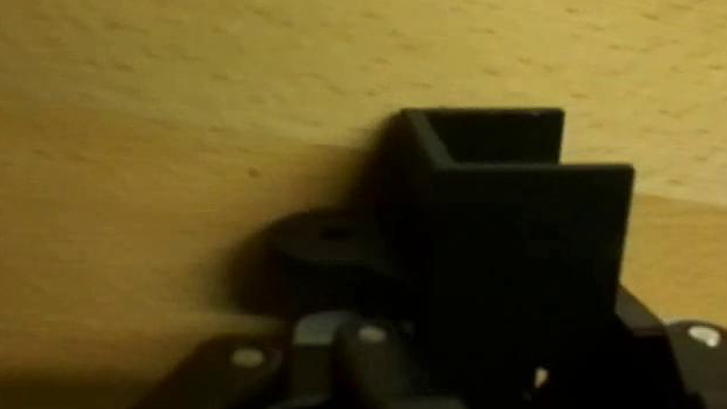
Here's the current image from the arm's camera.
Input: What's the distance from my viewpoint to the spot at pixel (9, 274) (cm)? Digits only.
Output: 15.7
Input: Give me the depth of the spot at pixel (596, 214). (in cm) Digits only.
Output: 13.6
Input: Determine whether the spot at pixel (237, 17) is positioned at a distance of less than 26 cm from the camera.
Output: yes
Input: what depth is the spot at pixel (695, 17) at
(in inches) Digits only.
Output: 6.6
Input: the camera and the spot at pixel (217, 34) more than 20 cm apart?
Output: no
